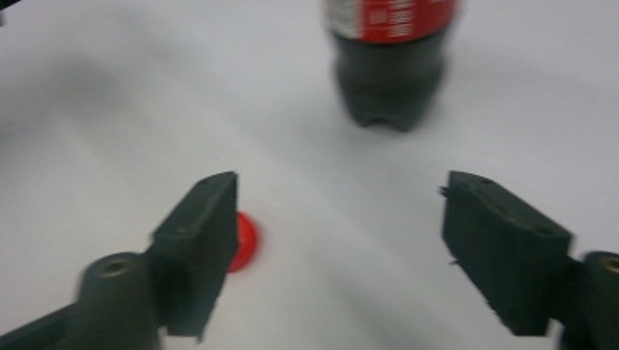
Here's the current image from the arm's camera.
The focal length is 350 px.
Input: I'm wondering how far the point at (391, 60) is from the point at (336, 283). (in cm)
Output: It comes to 10.6 centimetres.
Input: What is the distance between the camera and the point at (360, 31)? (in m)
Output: It's about 0.155 metres away.
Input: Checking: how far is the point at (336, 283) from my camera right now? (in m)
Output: Depth: 0.160 metres.
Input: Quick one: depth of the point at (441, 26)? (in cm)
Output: It's roughly 15.5 centimetres from the lens.
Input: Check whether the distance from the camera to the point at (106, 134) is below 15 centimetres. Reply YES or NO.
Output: NO
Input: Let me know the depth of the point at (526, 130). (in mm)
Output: That's 187 millimetres.
